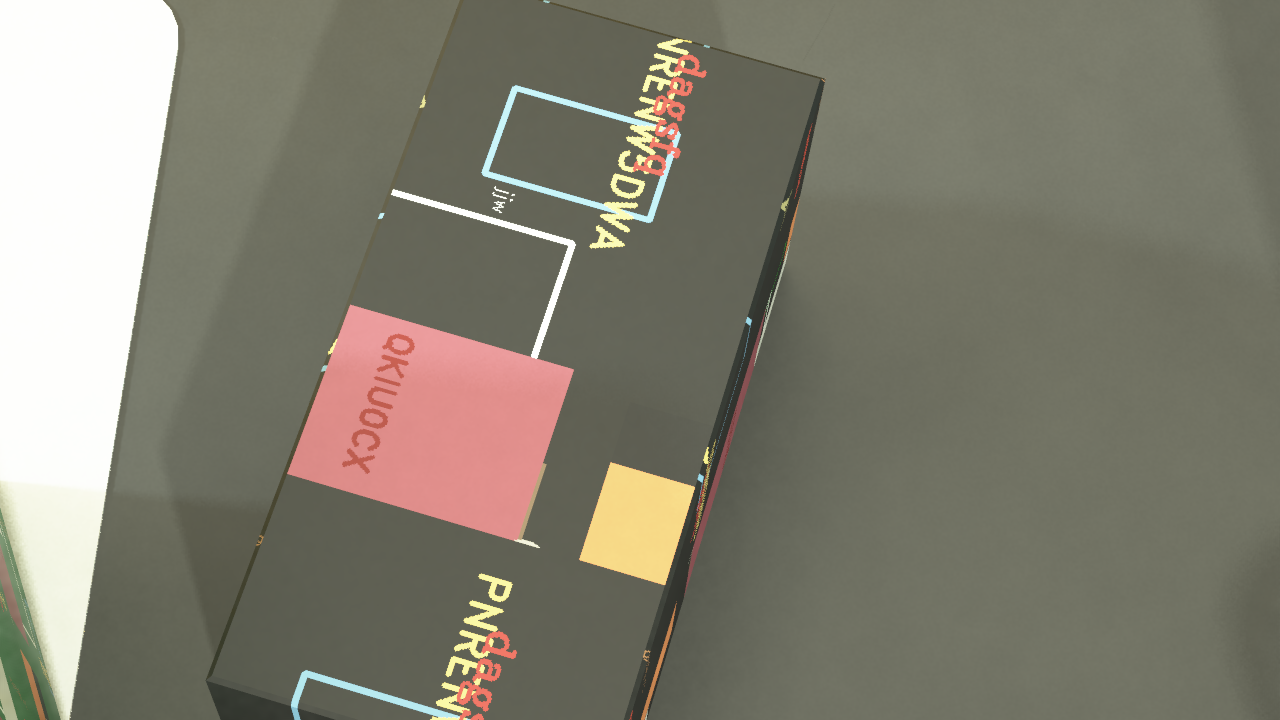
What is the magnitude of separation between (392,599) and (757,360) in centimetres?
12.1

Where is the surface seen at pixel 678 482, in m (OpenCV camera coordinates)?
(0.006, 0.019, 0.418)

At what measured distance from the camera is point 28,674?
43.6 cm

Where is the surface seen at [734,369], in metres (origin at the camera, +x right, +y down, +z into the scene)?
(0.015, 0.002, 0.426)

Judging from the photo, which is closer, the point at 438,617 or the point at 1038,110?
the point at 438,617

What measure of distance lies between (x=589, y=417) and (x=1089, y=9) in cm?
17.4

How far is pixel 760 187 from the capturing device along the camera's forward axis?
43.9 centimetres

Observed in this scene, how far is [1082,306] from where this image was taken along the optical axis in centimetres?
51.4

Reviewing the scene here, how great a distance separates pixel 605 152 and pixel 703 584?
91 millimetres

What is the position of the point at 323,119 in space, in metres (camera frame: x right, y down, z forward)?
(-0.062, -0.047, 0.523)

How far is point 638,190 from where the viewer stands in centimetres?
43.7

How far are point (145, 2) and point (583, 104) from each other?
12.8 centimetres

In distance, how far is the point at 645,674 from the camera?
0.414m

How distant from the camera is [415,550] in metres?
0.412

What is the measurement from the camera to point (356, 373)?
0.423 m

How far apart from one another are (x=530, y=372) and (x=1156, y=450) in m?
0.140

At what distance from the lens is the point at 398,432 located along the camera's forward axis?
419mm

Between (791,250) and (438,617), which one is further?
(791,250)

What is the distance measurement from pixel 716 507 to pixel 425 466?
0.302 feet

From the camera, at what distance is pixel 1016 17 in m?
0.539
